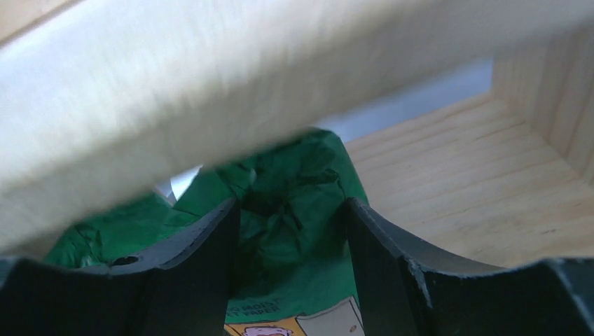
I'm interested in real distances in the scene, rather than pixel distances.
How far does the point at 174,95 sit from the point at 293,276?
103 millimetres

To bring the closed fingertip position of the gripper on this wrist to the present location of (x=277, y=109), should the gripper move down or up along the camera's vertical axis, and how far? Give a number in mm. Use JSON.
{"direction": "up", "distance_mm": 26}

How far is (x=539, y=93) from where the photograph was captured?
0.735ft

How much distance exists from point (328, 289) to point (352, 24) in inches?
5.04

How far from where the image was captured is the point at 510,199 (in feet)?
0.73

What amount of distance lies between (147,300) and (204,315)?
0.04 meters

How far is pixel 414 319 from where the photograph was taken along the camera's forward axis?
0.07 metres

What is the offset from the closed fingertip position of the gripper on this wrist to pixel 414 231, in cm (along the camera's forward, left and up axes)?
(8.6, -9.4, -3.1)

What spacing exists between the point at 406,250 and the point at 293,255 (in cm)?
5.9

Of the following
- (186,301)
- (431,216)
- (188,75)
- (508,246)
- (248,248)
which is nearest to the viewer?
(188,75)

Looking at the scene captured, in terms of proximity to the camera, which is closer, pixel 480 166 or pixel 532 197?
pixel 532 197

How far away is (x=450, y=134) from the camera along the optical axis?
0.911 feet

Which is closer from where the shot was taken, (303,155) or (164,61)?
(164,61)

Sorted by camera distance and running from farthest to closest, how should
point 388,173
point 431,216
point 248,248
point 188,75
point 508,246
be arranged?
point 388,173, point 431,216, point 508,246, point 248,248, point 188,75

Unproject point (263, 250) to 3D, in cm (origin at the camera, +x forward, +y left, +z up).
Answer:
(13.3, 1.4, -3.6)

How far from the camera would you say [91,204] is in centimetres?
5.8

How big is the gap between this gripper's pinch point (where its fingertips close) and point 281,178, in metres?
0.01

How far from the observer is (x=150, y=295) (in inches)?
2.36

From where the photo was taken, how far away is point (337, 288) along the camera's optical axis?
14.5cm

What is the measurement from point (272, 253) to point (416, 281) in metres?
0.08

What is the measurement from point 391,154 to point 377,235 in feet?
0.68

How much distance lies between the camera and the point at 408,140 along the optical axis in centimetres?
29.3

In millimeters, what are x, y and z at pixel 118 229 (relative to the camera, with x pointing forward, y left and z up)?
(184, 109, -37)

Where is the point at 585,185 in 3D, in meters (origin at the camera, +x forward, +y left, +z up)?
(0.208, -0.201, -0.012)

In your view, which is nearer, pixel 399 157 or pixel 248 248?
pixel 248 248

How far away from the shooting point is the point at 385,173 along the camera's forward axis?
0.913 ft

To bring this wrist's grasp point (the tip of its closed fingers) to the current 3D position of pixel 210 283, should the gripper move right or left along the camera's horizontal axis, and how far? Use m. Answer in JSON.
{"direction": "left", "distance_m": 0.027}
